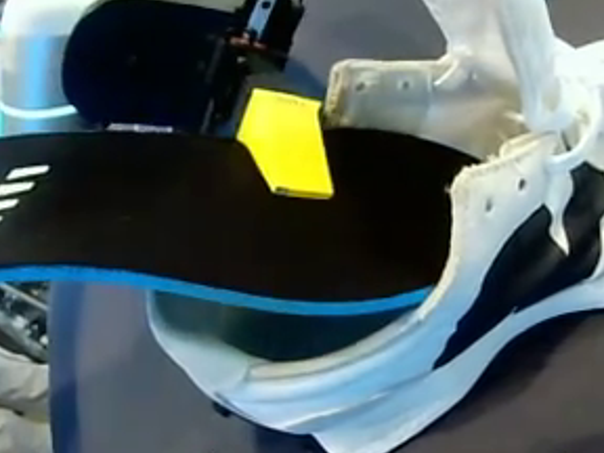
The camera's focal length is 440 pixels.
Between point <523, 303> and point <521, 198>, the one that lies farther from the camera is point <523, 303>.
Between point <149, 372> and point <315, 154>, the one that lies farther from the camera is point <149, 372>.
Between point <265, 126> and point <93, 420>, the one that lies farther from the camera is point <93, 420>.
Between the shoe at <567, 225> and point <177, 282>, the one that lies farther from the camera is the shoe at <567, 225>.
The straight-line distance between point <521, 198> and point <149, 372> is 30.7 cm.
